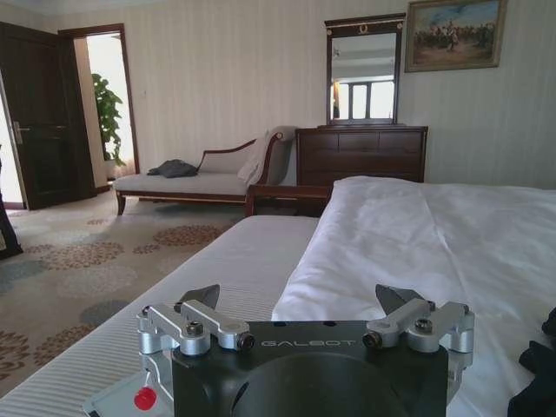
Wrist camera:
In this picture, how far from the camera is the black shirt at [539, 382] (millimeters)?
320 mm
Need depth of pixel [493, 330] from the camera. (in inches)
17.6 in
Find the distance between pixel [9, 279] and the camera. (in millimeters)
2011 mm
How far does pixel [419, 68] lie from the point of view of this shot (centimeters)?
308.5 cm
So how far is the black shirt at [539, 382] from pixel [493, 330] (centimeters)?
13.4 cm
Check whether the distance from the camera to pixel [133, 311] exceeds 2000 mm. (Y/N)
N
